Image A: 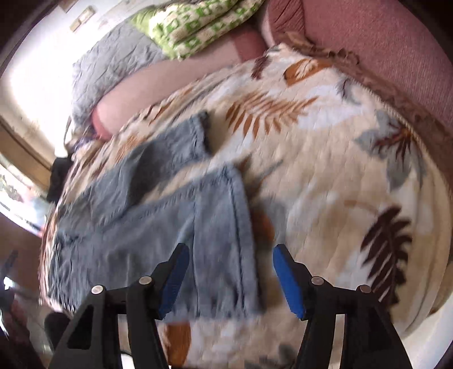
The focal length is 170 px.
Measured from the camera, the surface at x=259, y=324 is 0.126 m away.
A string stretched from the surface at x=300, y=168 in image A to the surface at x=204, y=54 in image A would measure 0.535 m.
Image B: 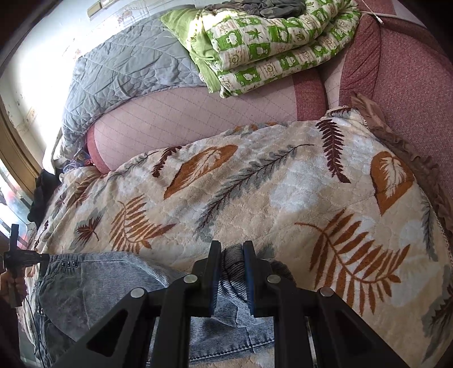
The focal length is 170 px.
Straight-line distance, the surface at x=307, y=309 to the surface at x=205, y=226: 0.207 m.
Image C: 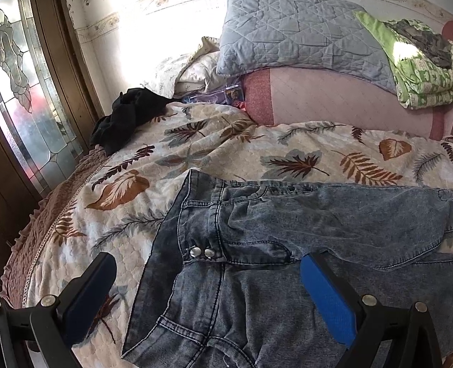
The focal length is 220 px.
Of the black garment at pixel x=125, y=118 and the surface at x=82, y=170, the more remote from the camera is the black garment at pixel x=125, y=118.
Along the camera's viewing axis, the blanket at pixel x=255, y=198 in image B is 0.264 m out.
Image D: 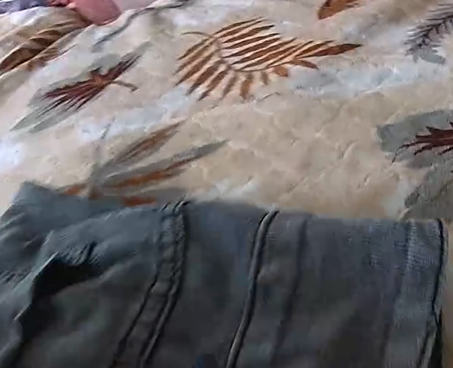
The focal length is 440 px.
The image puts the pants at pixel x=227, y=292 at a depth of 0.152 m.
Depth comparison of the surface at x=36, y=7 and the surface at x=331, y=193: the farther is the surface at x=36, y=7.
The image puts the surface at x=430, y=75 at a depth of 0.288 m.
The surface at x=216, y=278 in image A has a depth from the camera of 0.147 m.
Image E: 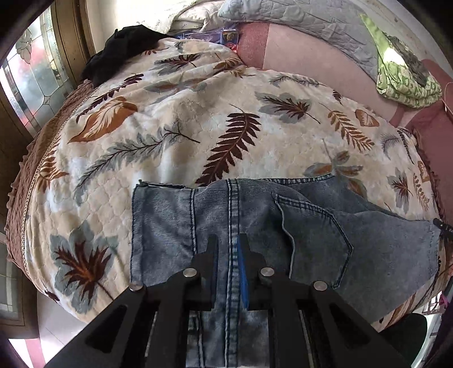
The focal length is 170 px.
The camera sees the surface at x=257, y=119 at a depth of 0.304 m.
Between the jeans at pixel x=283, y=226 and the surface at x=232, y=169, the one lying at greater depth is the surface at x=232, y=169.
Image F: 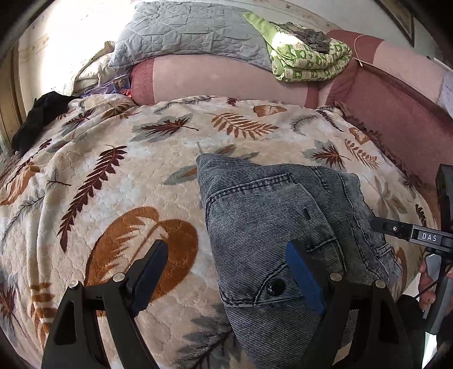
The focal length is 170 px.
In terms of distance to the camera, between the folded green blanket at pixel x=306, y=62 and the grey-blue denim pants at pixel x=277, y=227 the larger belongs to the folded green blanket.
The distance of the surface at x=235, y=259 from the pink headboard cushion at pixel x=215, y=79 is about 0.606 m.
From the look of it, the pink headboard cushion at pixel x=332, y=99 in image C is 0.599 m from the camera.
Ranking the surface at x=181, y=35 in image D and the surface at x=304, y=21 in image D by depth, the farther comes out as the surface at x=181, y=35 in image D.
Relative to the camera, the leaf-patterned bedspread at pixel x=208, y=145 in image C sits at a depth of 0.551 m.
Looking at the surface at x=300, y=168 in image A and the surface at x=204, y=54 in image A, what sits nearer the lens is the surface at x=300, y=168 in image A.
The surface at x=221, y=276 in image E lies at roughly 0.146 m from the camera.
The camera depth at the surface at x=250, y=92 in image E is 0.356 m.
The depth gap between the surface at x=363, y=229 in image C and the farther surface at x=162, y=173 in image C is 0.184 m.
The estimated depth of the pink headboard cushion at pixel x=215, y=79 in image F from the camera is 0.522 m.
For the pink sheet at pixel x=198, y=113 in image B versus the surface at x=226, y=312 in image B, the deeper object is the pink sheet at pixel x=198, y=113 in image B.
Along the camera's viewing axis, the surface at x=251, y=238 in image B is 0.225 m out.
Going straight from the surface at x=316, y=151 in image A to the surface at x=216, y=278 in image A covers 0.180 m.
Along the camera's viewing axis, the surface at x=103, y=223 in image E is 0.185 m out.
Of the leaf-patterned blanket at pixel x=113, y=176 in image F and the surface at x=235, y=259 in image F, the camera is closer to the surface at x=235, y=259 in image F.
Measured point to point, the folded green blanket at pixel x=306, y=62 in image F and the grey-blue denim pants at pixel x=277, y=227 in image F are 0.619 m apart.
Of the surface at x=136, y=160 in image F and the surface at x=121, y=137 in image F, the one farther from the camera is the surface at x=121, y=137 in image F.
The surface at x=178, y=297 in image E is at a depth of 0.061 m.
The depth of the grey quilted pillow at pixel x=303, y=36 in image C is 0.519 m.
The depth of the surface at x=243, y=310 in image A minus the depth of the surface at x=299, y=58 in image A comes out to -0.187 m.
